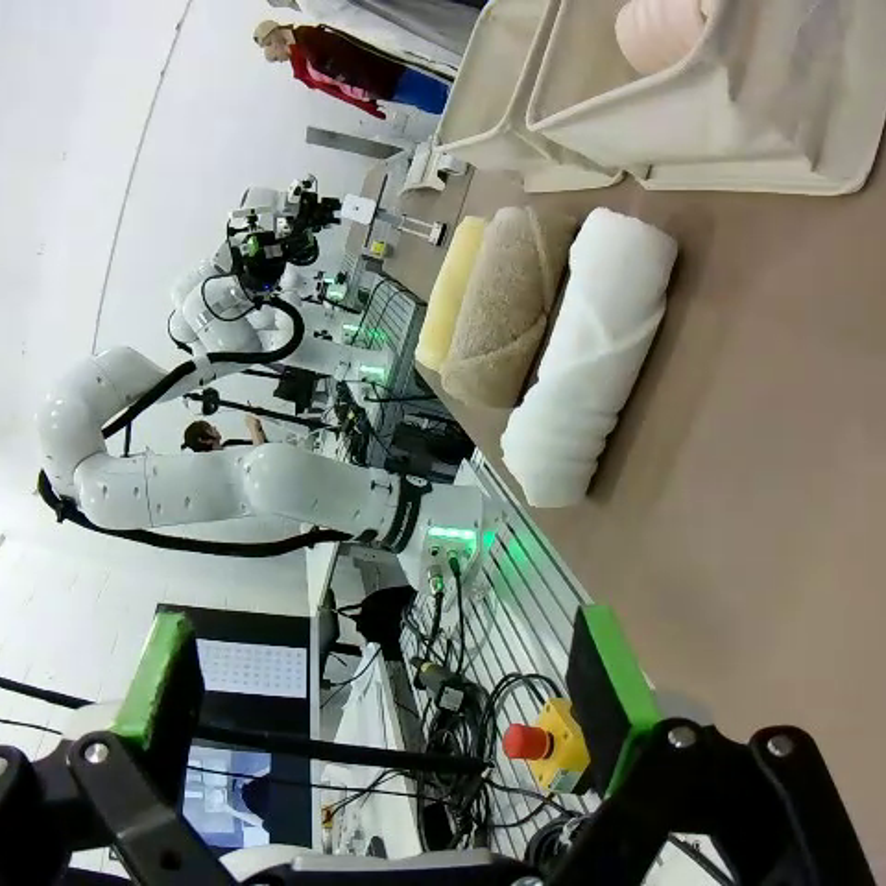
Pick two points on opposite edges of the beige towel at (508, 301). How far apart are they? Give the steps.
Actual size ≈ 20.2 cm
Opposite edges: (476, 403), (536, 213)
Apparent size = √((536 − 476)² + (403 − 213)²) = 199 px
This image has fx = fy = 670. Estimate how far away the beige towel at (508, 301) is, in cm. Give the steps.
Depth = focal length × actual size / apparent size = 670 × 20.2 / 199 = 68.0 cm
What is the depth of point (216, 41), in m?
4.233
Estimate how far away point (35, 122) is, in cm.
400.9
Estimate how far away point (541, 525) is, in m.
0.592
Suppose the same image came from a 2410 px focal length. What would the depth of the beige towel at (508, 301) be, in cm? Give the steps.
Depth = focal length × actual size / apparent size = 2410 × 20.2 / 199 = 244.6 cm
